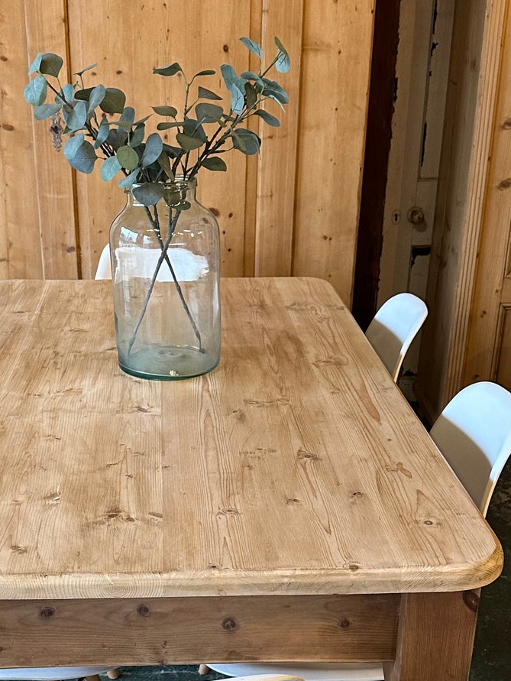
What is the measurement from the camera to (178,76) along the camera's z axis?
10.9ft

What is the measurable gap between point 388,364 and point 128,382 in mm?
755

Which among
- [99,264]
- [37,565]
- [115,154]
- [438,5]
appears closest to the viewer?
[37,565]

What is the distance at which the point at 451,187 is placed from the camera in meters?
3.86

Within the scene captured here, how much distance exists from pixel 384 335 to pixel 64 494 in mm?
1305

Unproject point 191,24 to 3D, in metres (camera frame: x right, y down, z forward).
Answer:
(-0.20, -0.95, 3.22)

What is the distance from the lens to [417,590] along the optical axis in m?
1.34

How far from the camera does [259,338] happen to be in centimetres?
239

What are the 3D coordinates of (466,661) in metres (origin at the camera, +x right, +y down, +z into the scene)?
(0.30, 0.45, 1.41)

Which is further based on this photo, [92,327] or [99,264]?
[99,264]

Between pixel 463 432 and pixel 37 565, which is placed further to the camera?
pixel 463 432

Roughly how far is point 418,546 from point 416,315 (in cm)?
118

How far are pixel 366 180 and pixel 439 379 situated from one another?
82cm

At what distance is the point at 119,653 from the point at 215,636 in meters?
0.14

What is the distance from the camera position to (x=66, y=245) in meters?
3.34

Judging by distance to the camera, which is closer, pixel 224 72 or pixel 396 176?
pixel 224 72

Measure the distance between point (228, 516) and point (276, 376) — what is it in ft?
2.19

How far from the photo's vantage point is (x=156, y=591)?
130 cm

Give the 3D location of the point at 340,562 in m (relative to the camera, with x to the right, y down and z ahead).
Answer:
(0.12, 0.30, 1.35)

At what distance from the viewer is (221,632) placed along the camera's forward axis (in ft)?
4.54

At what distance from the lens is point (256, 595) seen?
1328mm

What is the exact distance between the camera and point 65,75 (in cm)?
324

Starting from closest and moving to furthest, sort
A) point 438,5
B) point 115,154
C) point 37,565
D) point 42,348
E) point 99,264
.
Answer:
1. point 37,565
2. point 115,154
3. point 42,348
4. point 99,264
5. point 438,5
